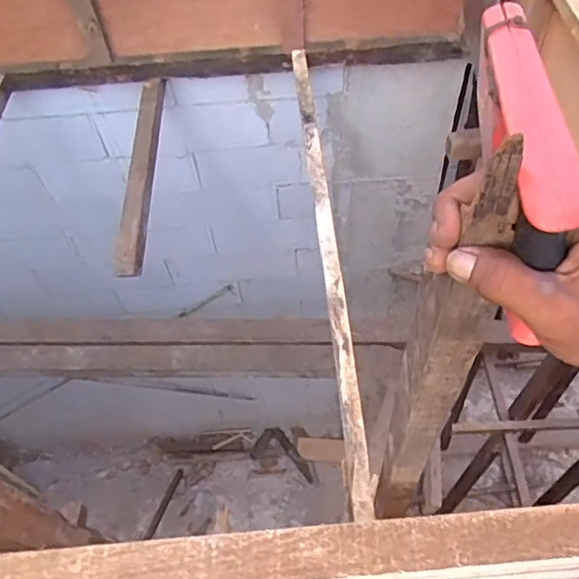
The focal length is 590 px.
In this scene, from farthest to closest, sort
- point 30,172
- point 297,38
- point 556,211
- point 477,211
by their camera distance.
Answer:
point 30,172
point 297,38
point 477,211
point 556,211

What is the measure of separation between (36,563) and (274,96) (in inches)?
62.14

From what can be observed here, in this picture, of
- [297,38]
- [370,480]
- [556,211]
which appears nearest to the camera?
[556,211]

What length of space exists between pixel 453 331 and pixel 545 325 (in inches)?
3.90

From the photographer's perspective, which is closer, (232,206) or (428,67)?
(428,67)

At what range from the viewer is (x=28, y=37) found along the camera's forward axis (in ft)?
5.595

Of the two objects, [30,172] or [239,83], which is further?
[30,172]

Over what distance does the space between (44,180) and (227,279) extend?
86.1 cm

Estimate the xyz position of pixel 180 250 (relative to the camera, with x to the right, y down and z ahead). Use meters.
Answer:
(-0.459, -0.164, 2.491)

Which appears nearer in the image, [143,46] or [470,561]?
[470,561]

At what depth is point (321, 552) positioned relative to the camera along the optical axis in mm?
634

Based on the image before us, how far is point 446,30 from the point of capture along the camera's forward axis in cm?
164.7

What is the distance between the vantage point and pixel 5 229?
7.482 feet

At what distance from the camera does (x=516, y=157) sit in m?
0.244

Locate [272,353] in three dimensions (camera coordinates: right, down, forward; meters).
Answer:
(-0.062, 0.238, 2.202)

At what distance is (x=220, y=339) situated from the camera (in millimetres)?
2207

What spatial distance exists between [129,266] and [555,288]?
1.215 meters

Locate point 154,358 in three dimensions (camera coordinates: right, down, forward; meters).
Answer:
(-0.502, 0.258, 2.210)

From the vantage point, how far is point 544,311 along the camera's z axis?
0.904ft

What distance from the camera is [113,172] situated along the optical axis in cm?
215.4

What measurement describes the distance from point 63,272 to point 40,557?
202.7 cm

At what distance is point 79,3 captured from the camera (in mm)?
1584

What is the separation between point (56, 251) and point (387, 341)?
1385mm
